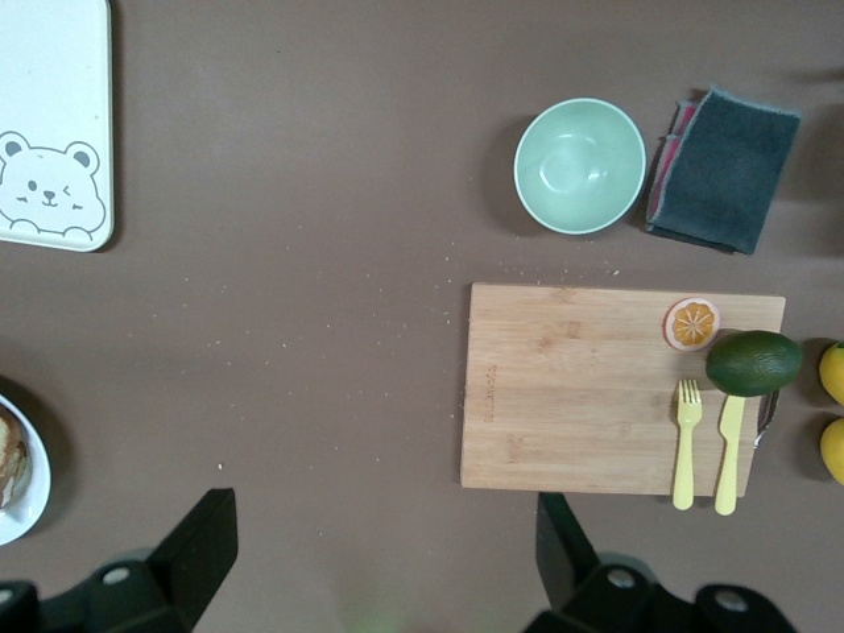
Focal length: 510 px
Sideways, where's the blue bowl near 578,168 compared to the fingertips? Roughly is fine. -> 16 centimetres right or so.
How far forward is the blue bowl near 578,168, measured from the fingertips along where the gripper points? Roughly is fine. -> 36 centimetres.
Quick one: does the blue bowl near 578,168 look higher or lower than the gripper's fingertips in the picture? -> The blue bowl near 578,168 is higher in the picture.
